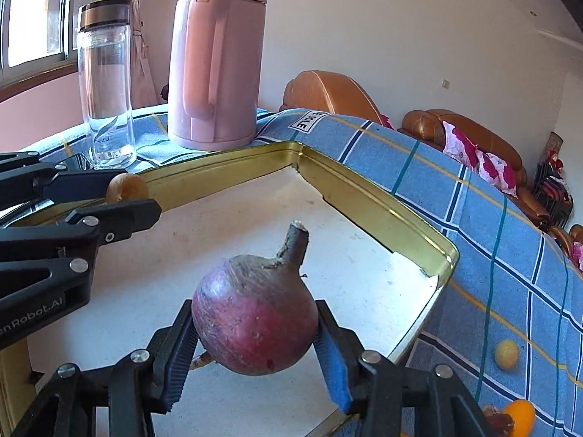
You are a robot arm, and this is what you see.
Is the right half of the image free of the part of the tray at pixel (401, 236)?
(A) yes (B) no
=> B
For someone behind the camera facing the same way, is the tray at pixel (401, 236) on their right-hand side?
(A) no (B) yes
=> B
